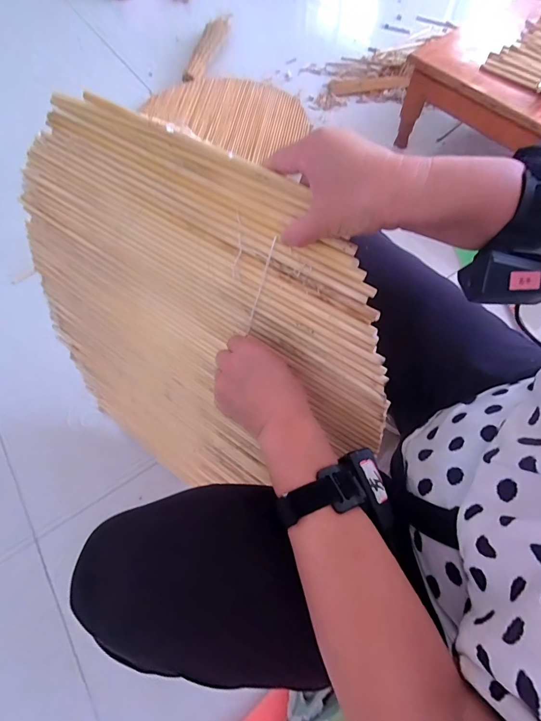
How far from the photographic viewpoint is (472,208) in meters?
0.24

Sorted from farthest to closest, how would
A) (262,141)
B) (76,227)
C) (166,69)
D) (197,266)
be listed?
(166,69)
(262,141)
(76,227)
(197,266)

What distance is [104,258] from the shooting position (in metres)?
0.49

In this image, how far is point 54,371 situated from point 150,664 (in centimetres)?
67.0

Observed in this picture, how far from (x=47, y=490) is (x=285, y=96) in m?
1.33

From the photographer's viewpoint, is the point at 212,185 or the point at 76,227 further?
the point at 76,227

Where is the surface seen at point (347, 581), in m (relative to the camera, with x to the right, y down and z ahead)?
(0.052, 0.149, 0.244)

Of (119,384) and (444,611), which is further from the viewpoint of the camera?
(119,384)

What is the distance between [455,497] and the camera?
0.32 m

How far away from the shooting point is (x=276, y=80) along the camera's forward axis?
1293 mm

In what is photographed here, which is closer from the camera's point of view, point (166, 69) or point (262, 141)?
point (262, 141)

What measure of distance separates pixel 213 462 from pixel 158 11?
192.4cm

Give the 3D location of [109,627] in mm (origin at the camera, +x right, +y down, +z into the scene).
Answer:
(-124, 206, 279)

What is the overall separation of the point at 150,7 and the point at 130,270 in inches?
69.98

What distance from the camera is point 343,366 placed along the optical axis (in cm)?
35.5

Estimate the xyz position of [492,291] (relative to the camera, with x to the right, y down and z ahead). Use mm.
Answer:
(155, -48, 253)

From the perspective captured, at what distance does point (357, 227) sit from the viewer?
0.862 ft

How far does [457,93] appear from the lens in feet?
2.92

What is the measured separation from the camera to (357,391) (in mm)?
363

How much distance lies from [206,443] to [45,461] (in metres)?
0.40

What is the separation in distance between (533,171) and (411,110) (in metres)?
1.00

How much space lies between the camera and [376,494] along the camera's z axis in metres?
0.32

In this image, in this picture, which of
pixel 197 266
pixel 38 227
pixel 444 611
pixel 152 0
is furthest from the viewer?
pixel 152 0
